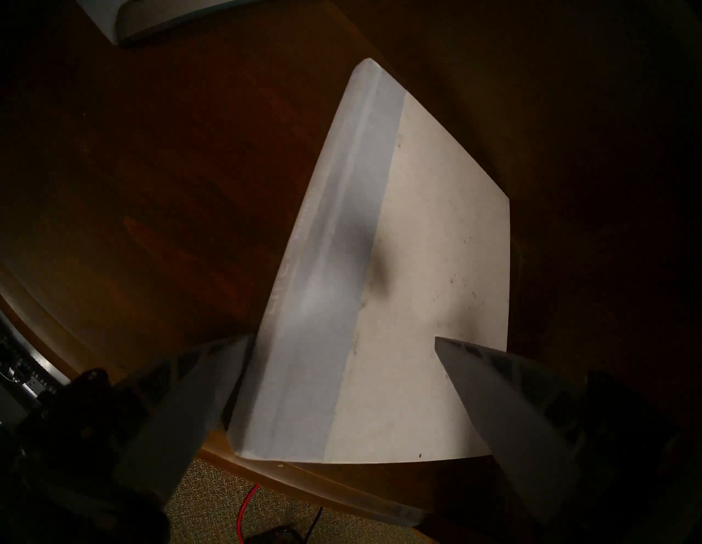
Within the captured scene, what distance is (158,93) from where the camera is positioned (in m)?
0.109

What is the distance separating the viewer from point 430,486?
0.168m

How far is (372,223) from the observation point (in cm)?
13.7

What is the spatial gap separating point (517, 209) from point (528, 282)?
8.1 cm

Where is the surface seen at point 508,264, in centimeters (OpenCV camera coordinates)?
(13.9, -0.4, 21.9)

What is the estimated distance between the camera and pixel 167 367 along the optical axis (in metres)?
0.070

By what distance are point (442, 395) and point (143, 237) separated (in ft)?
0.550

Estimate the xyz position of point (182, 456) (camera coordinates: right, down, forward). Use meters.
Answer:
(-0.044, 0.050, 0.062)

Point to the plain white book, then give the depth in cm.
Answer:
(379, 288), 13.1 cm

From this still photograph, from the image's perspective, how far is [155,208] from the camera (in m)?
0.105

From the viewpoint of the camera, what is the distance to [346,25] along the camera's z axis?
193 mm

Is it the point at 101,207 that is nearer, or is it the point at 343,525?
the point at 101,207

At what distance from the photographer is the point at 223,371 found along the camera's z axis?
0.086 m

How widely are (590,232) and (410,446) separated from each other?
10.74 inches

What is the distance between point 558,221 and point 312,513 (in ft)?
3.841

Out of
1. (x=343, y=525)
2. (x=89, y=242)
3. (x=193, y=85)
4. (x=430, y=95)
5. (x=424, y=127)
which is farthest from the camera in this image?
(x=343, y=525)

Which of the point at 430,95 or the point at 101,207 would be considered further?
the point at 430,95

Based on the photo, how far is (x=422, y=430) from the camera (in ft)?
0.433
